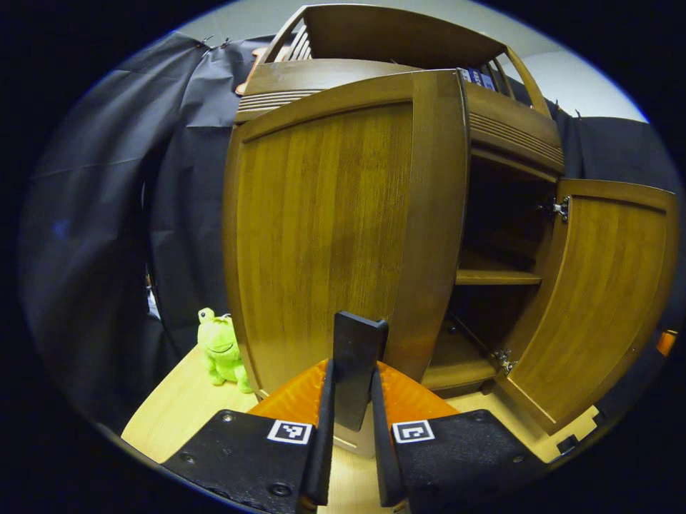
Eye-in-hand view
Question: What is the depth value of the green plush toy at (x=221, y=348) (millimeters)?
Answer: I'd estimate 391 mm.

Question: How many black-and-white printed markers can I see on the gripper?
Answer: Two markers

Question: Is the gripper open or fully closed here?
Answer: Partly open, around a black piece

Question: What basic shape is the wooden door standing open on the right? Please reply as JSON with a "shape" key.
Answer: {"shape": "rectangle"}

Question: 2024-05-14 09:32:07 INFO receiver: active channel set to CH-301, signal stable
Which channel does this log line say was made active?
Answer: The active channel was set to CH-301.

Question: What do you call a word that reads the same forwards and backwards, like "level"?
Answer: A word that reads the same both ways is called a palindrome.

